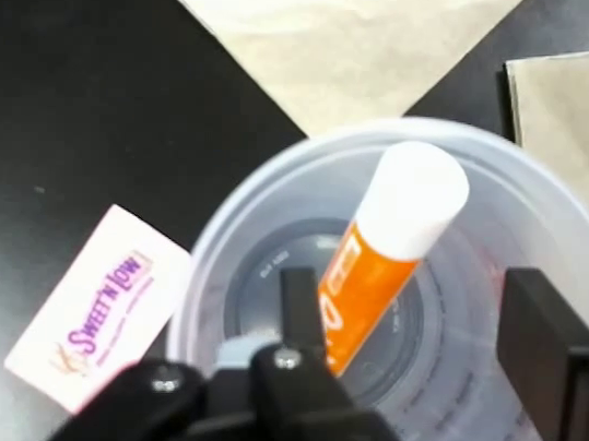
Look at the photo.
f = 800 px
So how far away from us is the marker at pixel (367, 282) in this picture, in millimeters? ~177 mm
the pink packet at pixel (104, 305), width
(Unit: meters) ~0.035 m
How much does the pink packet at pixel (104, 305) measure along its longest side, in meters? ~0.062 m
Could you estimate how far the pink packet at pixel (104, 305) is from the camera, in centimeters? ~25.5 cm
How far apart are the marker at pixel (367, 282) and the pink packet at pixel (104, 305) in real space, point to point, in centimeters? ~10.8 cm
